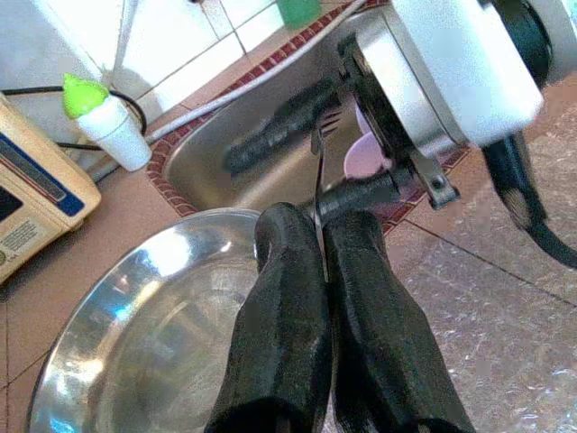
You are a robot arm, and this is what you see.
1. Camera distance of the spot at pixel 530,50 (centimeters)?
10.1 cm.
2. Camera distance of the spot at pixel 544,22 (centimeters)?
9.8 cm.
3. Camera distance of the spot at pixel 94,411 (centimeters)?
22.4 cm.
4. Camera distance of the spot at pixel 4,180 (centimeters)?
31.0 cm.
